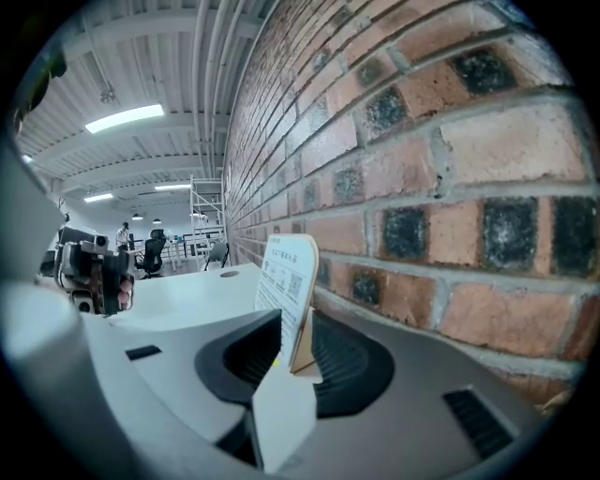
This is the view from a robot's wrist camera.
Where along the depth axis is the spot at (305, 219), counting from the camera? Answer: About 9.5 inches from the camera.
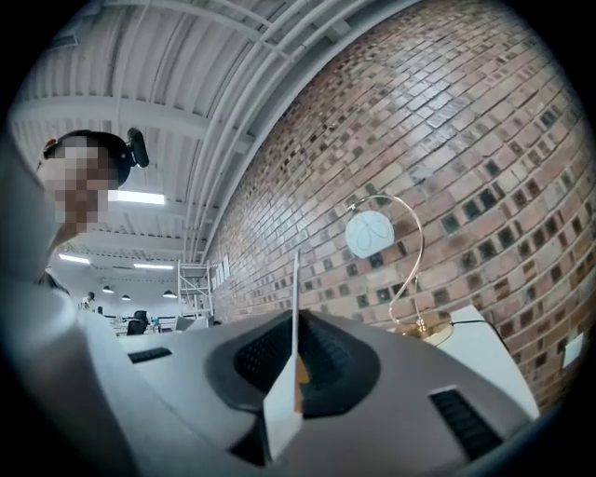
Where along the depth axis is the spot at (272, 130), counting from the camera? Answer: About 44.1 inches from the camera.
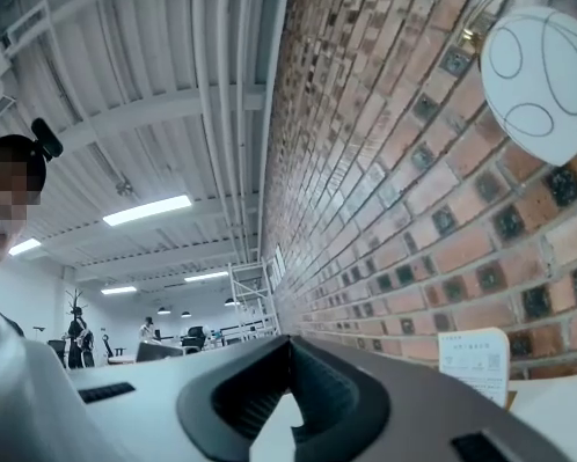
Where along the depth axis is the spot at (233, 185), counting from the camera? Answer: About 79.4 inches from the camera.
